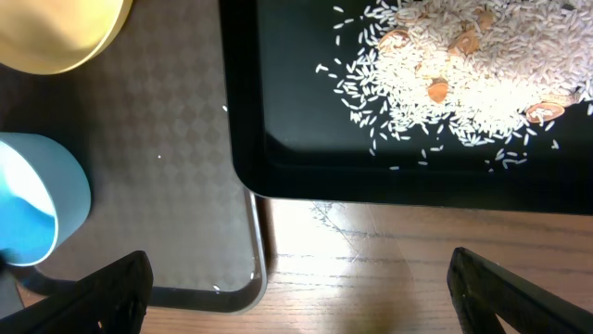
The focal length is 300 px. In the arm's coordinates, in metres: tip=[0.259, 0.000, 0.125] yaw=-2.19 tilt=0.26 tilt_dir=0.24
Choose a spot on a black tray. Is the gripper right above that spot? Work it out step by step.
Black tray: at (301, 157)
Where the gripper would land: (331, 166)
Gap right in the image: about -0.023 m
Gap up in the image: about 0.005 m
Image right, in the arm's axes = (cos(yaw), sin(yaw)) = (cos(-2.19), sin(-2.19)) = (-0.580, -0.814)
Image up, in the arm's axes = (-sin(yaw), cos(yaw)) = (0.814, -0.580)
Move = gap right * image right + gap up * image up = -0.023 * (-0.580, -0.814) + 0.005 * (0.814, -0.580) = (0.017, 0.016) m
New position = tip + move = (0.259, 0.000) + (0.017, 0.016) = (0.276, 0.016) m
Distance to move = sqrt(0.017^2 + 0.016^2) = 0.023 m
Lined up (within 0.02 m)? 0.023 >= 0.02, so no
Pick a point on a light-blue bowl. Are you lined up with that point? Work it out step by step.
Light-blue bowl: at (44, 182)
Where the gripper would land: (331, 166)
Gap right in the image: about -0.216 m
Gap up in the image: about -0.014 m
Image right, in the arm's axes = (cos(yaw), sin(yaw)) = (cos(-2.19), sin(-2.19)) = (-0.580, -0.814)
Image up, in the arm's axes = (-sin(yaw), cos(yaw)) = (0.814, -0.580)
Move = gap right * image right + gap up * image up = -0.216 * (-0.580, -0.814) + (-0.014) * (0.814, -0.580) = (0.114, 0.184) m
New position = tip + move = (0.259, 0.000) + (0.114, 0.184) = (0.373, 0.184) m
Distance to move = sqrt(0.114^2 + 0.184^2) = 0.216 m
Lined up (within 0.02 m)? 0.216 >= 0.02, so no
